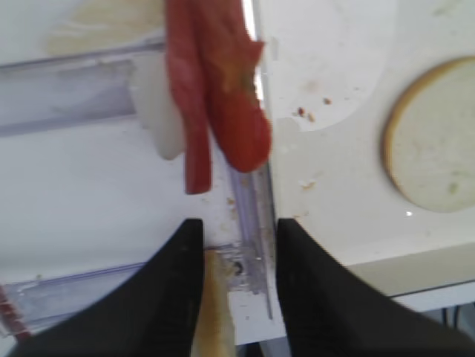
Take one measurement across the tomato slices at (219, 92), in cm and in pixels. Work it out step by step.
Actual span ≈ 3.2 cm
Edge pixels: (173, 97), (254, 90)
Span in the image = √((254 − 173)² + (97 − 90)²) = 81 px
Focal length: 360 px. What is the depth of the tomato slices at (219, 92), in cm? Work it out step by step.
Depth = focal length × actual span ÷ span in the image = 360 × 3.2 ÷ 81 = 14.2 cm
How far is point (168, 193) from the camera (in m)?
0.22
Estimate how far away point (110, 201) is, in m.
0.22
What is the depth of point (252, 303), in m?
0.27
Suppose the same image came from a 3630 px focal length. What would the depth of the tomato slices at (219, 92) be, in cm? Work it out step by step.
Depth = focal length × actual span ÷ span in the image = 3630 × 3.2 ÷ 81 = 143.4 cm
